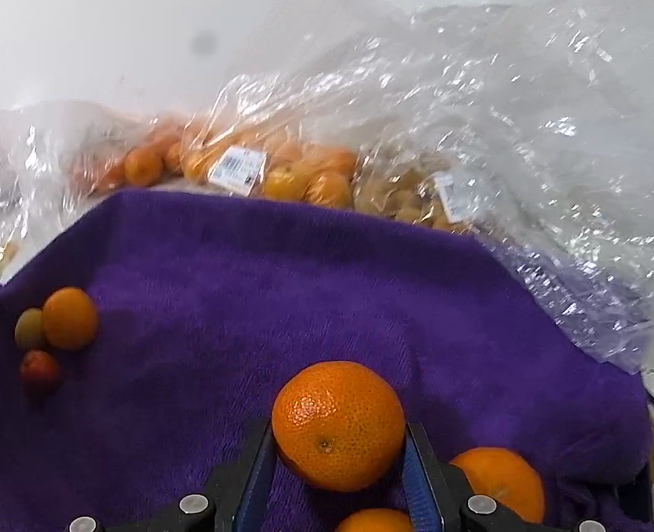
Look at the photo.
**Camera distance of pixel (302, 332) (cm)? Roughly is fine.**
18cm

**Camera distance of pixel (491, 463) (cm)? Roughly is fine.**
10cm

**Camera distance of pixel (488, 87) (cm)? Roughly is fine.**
22cm

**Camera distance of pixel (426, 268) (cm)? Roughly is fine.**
20cm

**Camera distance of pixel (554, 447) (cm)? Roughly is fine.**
12cm

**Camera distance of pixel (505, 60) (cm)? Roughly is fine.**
20cm

